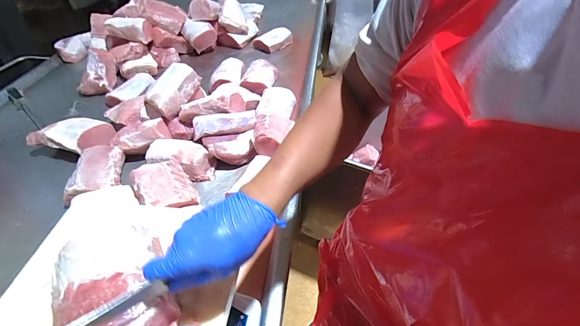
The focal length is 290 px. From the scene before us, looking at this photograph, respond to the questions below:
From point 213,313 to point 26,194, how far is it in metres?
0.788

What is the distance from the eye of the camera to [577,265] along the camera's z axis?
11.8 centimetres

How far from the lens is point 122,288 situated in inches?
12.82

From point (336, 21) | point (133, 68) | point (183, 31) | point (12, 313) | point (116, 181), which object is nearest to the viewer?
point (12, 313)

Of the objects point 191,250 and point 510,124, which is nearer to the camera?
point 510,124

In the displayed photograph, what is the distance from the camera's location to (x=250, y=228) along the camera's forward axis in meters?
0.306

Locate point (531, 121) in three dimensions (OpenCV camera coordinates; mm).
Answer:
(120, -21, 145)

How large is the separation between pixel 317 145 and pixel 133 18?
46.72 inches

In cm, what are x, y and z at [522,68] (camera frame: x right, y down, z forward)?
(12.2, -4.9, 15.2)

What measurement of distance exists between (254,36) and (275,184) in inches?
47.60

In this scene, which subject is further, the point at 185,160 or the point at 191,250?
the point at 185,160

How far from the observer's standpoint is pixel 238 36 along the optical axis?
130.4 cm

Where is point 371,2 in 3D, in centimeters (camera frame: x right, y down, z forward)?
(67.0, -131.6, 237.9)

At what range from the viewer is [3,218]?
74.8cm

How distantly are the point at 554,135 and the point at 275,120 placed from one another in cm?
71.1

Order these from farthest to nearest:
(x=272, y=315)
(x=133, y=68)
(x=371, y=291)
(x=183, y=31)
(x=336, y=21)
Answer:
(x=336, y=21) > (x=183, y=31) > (x=133, y=68) > (x=272, y=315) > (x=371, y=291)

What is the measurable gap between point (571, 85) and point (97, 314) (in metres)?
0.368

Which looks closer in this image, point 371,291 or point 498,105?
point 498,105

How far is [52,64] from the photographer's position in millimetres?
1300

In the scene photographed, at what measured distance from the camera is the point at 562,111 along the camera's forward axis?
13.3cm

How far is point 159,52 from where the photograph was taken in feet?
3.942

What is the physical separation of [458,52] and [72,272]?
1.454ft

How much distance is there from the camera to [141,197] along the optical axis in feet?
2.089
